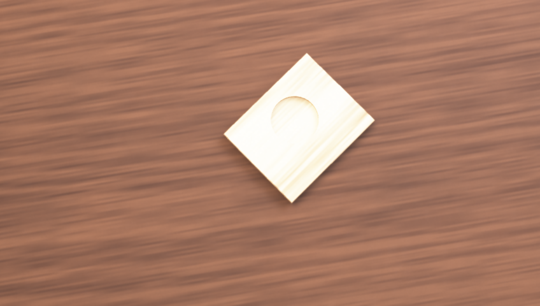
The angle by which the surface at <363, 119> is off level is 0°.
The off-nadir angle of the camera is 6°.
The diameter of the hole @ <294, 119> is 1.3 inches.
